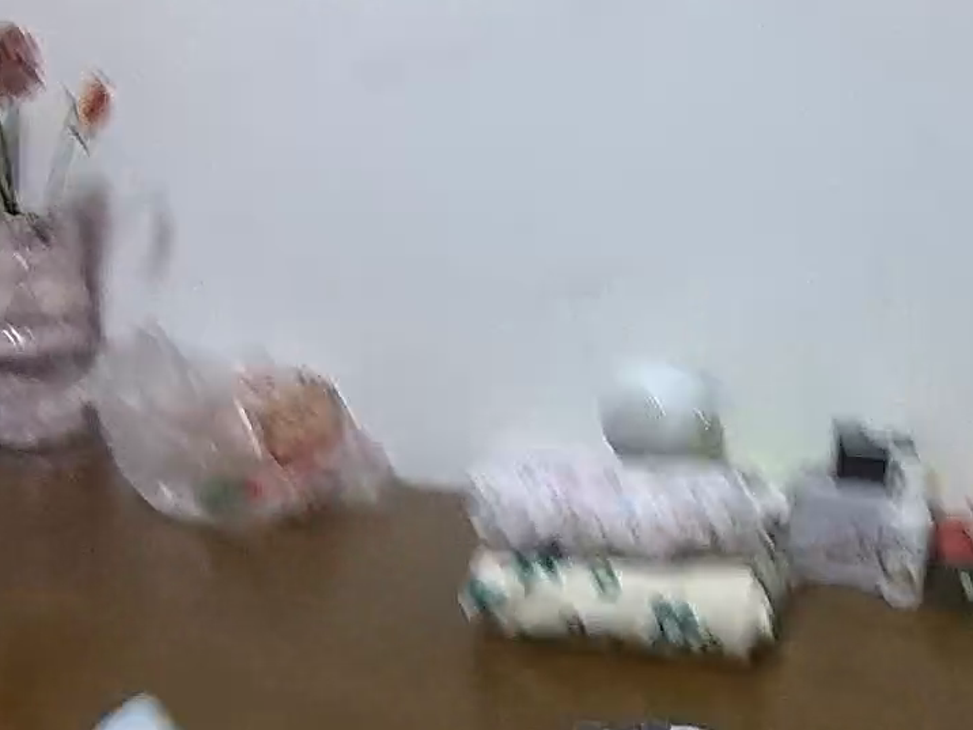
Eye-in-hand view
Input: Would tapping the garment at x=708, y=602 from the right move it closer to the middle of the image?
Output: yes
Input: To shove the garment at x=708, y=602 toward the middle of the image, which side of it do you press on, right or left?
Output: right
